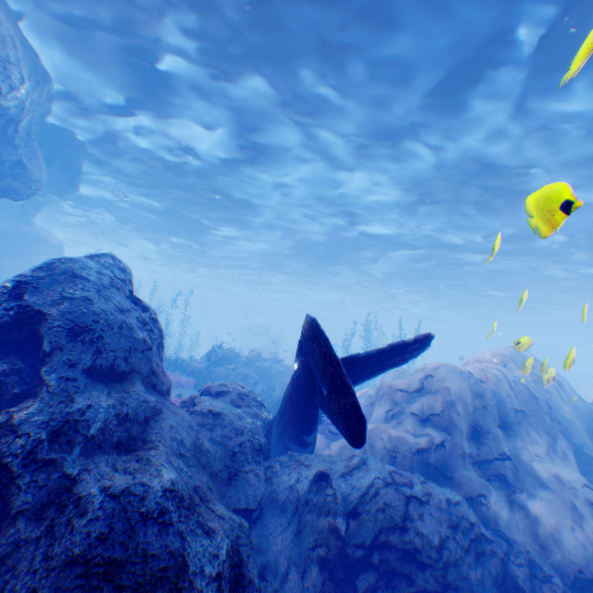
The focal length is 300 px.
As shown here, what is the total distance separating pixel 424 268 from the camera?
2661cm

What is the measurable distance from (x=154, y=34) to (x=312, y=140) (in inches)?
253

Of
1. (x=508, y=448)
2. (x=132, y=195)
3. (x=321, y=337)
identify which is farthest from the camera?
(x=132, y=195)

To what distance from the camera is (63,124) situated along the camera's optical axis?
14.5 meters

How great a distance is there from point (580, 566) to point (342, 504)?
4887 millimetres

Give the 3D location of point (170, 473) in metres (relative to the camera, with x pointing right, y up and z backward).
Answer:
(-1.42, -2.01, -3.36)

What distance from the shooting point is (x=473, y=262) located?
23547 mm

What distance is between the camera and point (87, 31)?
9.58 metres

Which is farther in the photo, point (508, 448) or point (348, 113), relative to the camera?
point (348, 113)

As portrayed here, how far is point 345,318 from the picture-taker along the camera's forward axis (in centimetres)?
6825

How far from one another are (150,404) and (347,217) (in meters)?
17.2

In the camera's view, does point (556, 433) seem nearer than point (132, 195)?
Yes

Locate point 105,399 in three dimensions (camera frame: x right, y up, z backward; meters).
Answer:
(-2.57, -1.39, -3.98)

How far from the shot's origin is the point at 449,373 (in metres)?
9.06

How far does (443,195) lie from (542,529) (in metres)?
13.8

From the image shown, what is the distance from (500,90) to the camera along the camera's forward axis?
368 inches

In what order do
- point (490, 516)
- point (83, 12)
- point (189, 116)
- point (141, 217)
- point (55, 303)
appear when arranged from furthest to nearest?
point (141, 217), point (189, 116), point (83, 12), point (490, 516), point (55, 303)

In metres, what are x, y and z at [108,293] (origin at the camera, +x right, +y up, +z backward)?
(-3.32, 0.06, -5.25)

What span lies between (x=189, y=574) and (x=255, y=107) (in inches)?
523

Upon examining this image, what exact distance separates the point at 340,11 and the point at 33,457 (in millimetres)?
11117

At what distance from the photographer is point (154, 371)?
5363 millimetres

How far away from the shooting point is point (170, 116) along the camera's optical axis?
12.8 m

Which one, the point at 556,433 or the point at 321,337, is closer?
the point at 321,337
